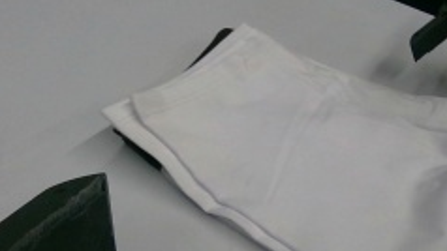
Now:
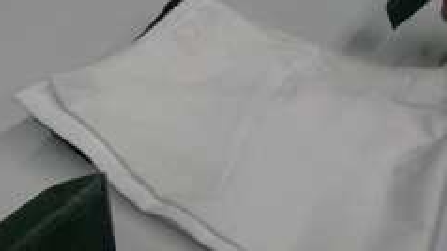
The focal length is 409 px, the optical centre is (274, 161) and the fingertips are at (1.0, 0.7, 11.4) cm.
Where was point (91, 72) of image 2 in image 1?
[159, 92]
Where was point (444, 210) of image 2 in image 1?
out of view
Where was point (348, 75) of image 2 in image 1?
[375, 101]
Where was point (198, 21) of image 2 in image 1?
[246, 50]
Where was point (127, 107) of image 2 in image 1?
[189, 123]
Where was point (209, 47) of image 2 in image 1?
[255, 73]
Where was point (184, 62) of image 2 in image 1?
[235, 86]
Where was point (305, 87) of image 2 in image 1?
[338, 110]
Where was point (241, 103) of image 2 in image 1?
[284, 123]
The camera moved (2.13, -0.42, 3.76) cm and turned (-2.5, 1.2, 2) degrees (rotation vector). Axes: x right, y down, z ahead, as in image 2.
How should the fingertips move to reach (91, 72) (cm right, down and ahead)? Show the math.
Match in image 1: (159, 92)
Lens distortion: small
With the camera's turn undone = (159, 92) rotated by (2.5, -1.2, -2) degrees = (146, 77)
Shift in x = 146 - 91 = 55 px
Pixels from centre = 146 - 274 = -128 px
Depth = (focal length · move right - pixels from centre · move ahead) / shift = (409 · 2.13 - (-128) · 3.76) / 55 = (871.17 - (-481.28)) / 55 = 1352.45 / 55 = 24.6 cm
Right of the camera ≈ -11.1 cm
Down from the camera ≈ -5.4 cm
Offset = (right, down, depth) - fingertips = (-11.1, -5.4, 24.6) - (1.0, 0.7, 11.4) = (-12.1, -6.1, 13.2) cm
Would the fingertips close on that exact spot? no
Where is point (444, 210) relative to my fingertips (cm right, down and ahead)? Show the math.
Match in image 1: out of view, so can't triangulate
Depth ≈ 24.5 cm
Right of the camera = (x - centre x) · depth / focal length = (444 - 274) · 24.5 / 409 = 10.2 cm
Down from the camera = (y - centre y) · depth / focal length = (210 - 161) · 24.5 / 409 = 2.9 cm
Offset = (right, down, depth) - fingertips = (10.2, 2.9, 24.5) - (1.0, 0.7, 11.4) = (9.2, 2.2, 13.1) cm
Would the fingertips close on that exact spot? no
